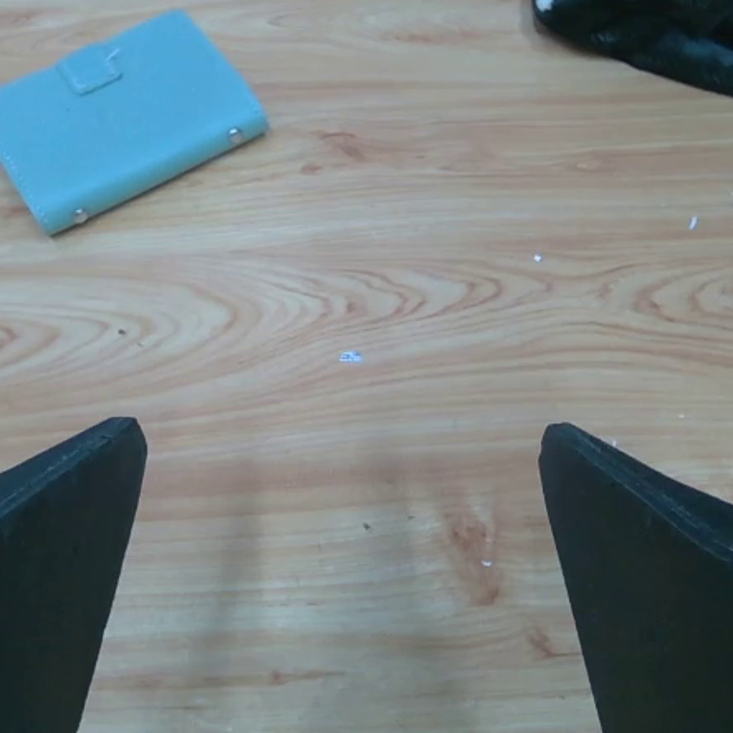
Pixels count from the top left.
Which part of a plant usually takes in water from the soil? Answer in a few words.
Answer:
The roots
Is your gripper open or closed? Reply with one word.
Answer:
Open
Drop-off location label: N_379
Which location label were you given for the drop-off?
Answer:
N_379
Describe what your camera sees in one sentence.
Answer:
Two dark gripper fingers are spread over a light wood-grain surface with small bits of debris, a light blue snap-closed holder at the upper left, and part of a shiny black item at the upper right.
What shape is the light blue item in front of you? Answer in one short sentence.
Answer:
It is a flat rectangle with rounded corners.
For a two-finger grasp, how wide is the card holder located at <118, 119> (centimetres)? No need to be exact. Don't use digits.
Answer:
ten centimetres
